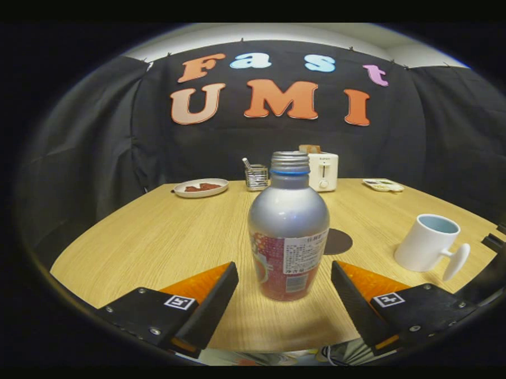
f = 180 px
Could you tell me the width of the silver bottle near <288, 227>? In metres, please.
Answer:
around 0.058 metres
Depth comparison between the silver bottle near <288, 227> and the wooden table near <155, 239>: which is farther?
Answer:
the wooden table
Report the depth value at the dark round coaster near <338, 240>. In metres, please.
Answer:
around 0.272 metres
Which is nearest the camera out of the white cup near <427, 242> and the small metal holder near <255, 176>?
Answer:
the white cup
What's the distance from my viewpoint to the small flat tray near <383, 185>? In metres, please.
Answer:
around 0.587 metres
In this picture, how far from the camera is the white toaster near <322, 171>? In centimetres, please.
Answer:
around 54.8 centimetres
